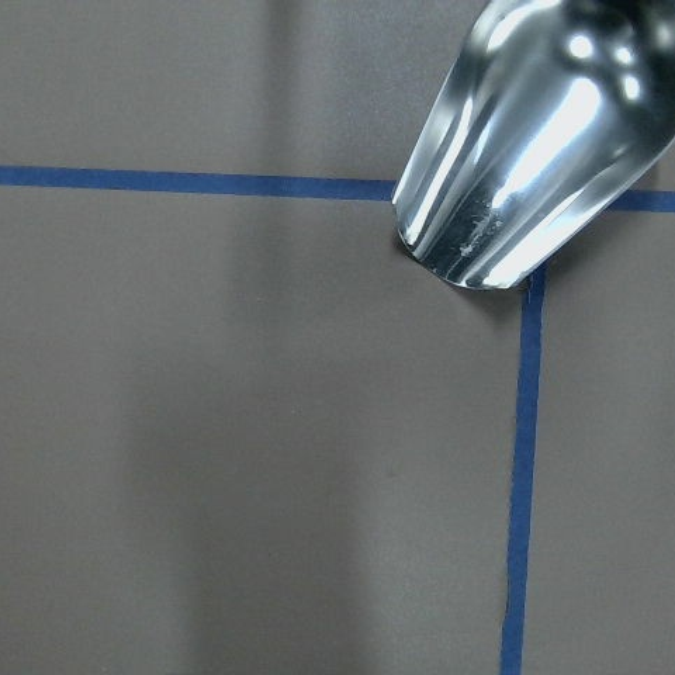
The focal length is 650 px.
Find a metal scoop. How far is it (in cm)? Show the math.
Location: (566, 97)
Edges: (446, 80), (639, 177)
Size in the image = sqrt((639 - 446)**2 + (177 - 80)**2) = 216 px
True size ~ 9.4 cm
Depth = focal length * true size / size in the image = 650 * 9.4 / 216 = 28.3 cm
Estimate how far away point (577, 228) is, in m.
0.285
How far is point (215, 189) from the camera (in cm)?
32.4
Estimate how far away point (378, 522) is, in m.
0.319
